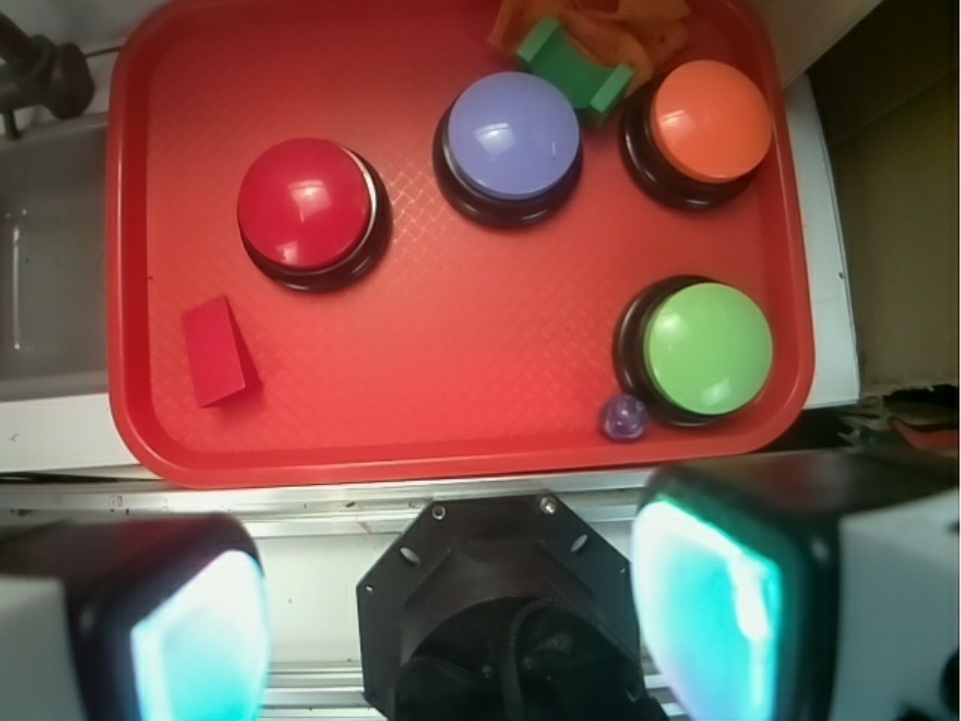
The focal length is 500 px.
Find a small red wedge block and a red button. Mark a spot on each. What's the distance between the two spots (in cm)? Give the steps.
Small red wedge block: at (219, 350), depth ≈ 27.3 cm
Red button: at (304, 209), depth ≈ 25.4 cm
Difference across the image ≈ 9.0 cm
Depth difference = 27.3 - 25.4 = 1.9 cm
Distance = √(difference across the image² + depth difference²) = √(9.0² + 1.9²) = 9.2 cm
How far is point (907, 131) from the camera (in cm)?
25.6
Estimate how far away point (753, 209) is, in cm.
29.8
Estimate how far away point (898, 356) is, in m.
0.280
